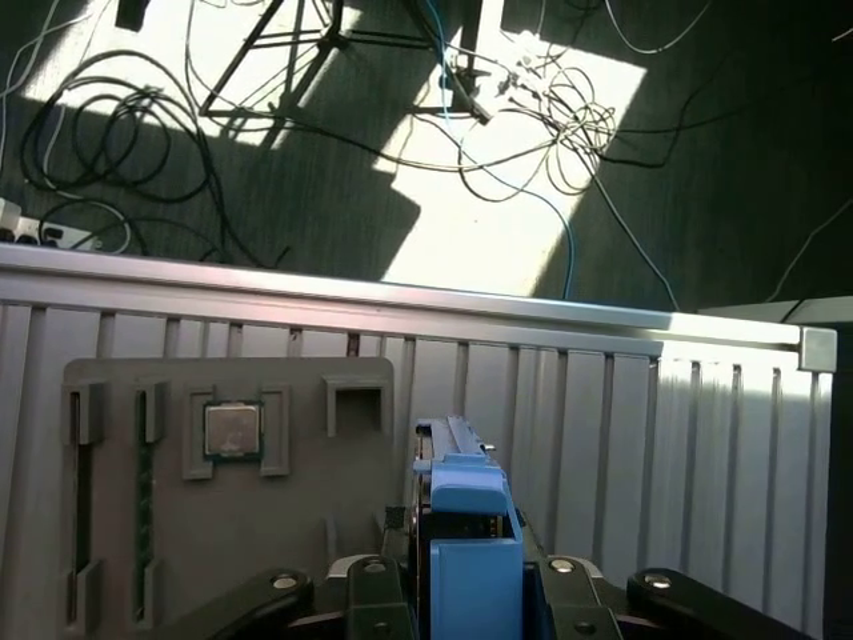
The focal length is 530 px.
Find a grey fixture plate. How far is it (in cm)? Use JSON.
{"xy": [148, 534], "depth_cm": 32.3}
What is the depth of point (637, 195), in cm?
139.3
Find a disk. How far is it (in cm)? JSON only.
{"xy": [468, 527], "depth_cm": 12.5}
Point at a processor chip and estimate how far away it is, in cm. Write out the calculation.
Position in the image: (235, 430)
Endpoints: (204, 430), (259, 430)
Apparent size = 259 - 204 = 55 px
Real size ~ 3.3 cm
Distance from the camera = focal length * real size / apparent size = 530 * 3.3 / 55 = 31.8 cm
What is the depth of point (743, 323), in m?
0.441
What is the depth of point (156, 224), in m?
1.134
